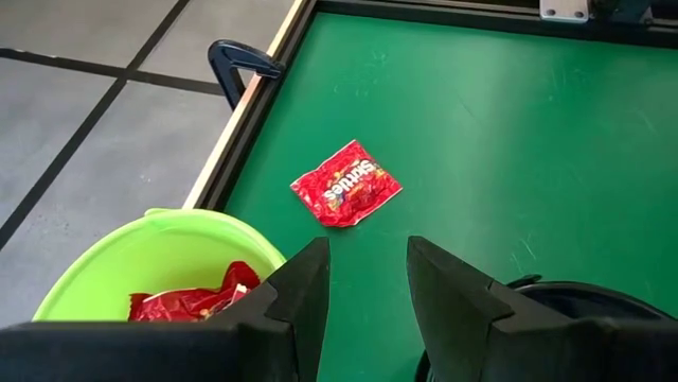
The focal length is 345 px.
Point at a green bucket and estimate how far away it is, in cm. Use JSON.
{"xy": [159, 254], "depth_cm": 22.7}
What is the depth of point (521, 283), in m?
0.17
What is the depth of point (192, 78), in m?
1.69
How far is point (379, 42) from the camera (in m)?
0.43
